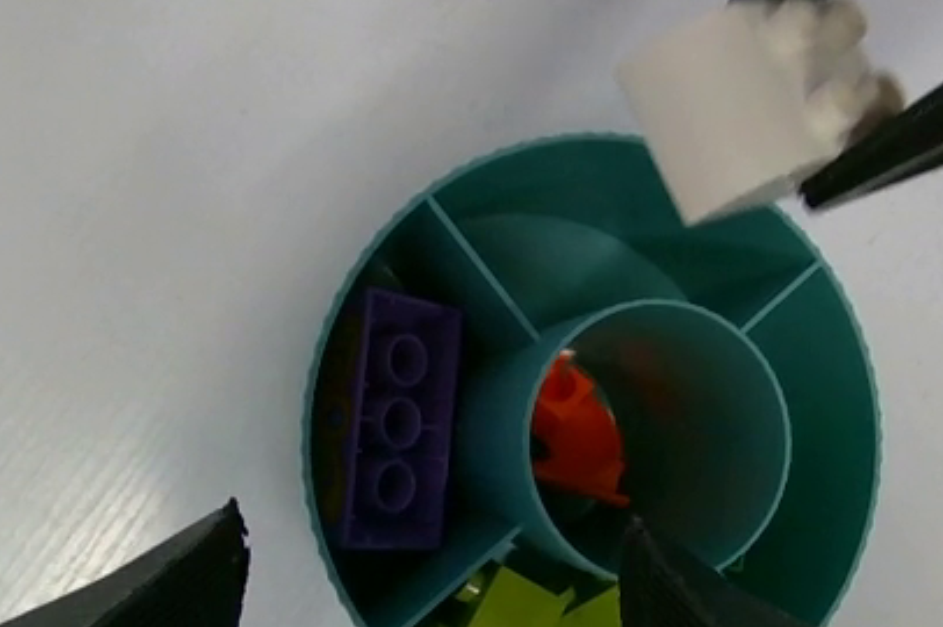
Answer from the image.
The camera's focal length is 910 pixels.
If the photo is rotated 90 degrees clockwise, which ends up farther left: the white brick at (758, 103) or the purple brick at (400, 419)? The purple brick
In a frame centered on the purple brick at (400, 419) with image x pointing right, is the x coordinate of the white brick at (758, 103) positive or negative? Positive
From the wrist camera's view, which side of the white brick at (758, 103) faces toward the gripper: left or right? Left
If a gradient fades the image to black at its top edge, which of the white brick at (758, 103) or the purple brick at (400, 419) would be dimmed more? The white brick
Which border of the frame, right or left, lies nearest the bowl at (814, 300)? Right
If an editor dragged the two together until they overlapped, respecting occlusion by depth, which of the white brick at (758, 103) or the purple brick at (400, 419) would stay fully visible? The white brick
